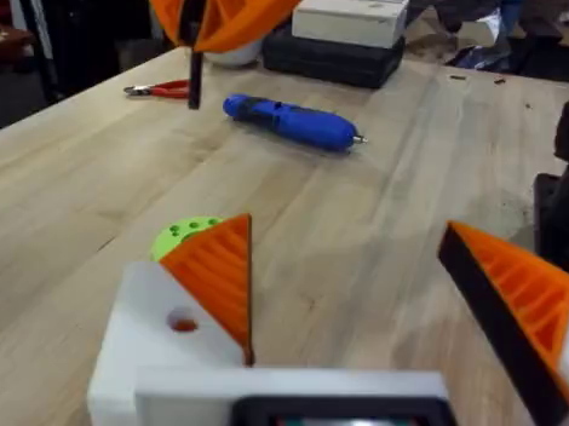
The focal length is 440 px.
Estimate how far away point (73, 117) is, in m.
0.691
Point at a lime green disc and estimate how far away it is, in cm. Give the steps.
Position in the image: (173, 230)
Edge pixels: (150, 251), (206, 216)
Size in the image = sqrt((206 - 150)^2 + (251 - 216)^2) = 66 px
Real size: about 6.7 cm
Distance from the camera = focal length * real size / size in the image = 440 * 6.7 / 66 = 44.7 cm
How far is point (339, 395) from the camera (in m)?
0.100
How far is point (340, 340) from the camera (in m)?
0.349
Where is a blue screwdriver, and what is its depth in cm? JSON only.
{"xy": [319, 128], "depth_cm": 57.8}
